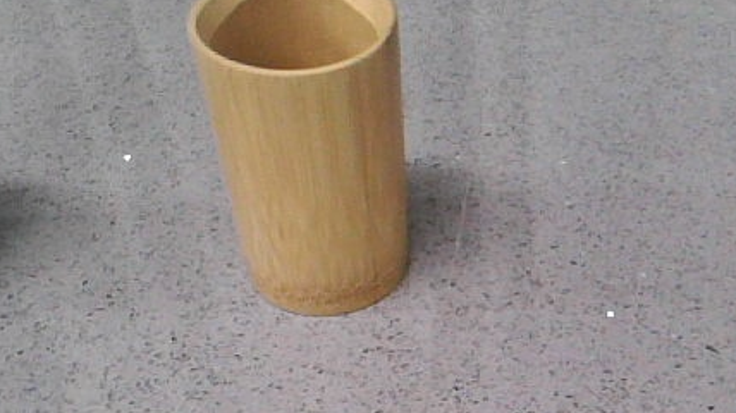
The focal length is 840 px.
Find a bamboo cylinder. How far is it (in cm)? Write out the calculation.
Position in the image: (293, 43)
Endpoints: (219, 148), (400, 134)
Apparent size = √((400 − 219)² + (148 − 134)²) = 182 px
True size ≈ 7.3 cm
Depth = focal length × true size / apparent size = 840 × 7.3 / 182 = 33.7 cm
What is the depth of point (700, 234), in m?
0.436
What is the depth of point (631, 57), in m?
0.551
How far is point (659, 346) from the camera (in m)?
0.383
